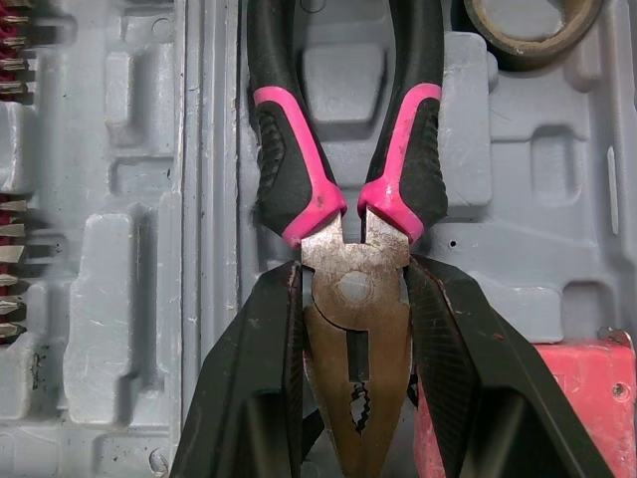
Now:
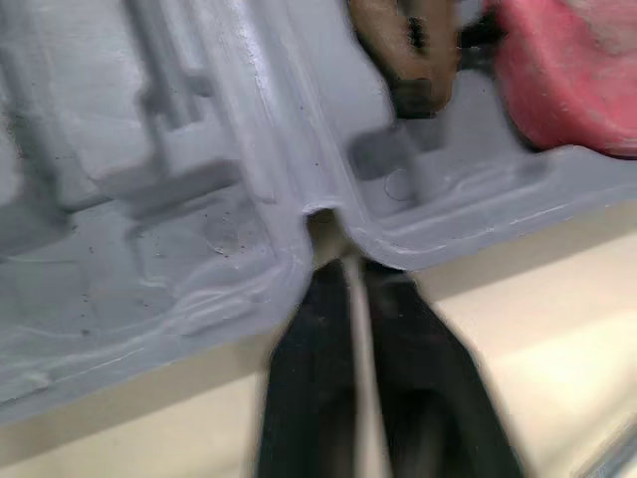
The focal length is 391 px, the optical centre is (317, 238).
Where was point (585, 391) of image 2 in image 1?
out of view
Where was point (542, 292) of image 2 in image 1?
out of view
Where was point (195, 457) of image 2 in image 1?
out of view
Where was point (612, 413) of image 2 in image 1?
out of view
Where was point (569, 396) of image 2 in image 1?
out of view
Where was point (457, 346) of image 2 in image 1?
on the gripper
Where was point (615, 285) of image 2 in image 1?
out of view
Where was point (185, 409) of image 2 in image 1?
out of view
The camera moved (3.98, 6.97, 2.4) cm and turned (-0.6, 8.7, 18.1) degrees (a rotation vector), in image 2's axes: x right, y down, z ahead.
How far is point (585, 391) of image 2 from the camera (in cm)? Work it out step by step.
Same point in image 1: out of view, so can't triangulate
Depth by eye ≈ 10.3 cm
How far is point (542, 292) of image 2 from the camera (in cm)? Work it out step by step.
Same point in image 1: out of view, so can't triangulate
Depth by eye ≈ 10.3 cm
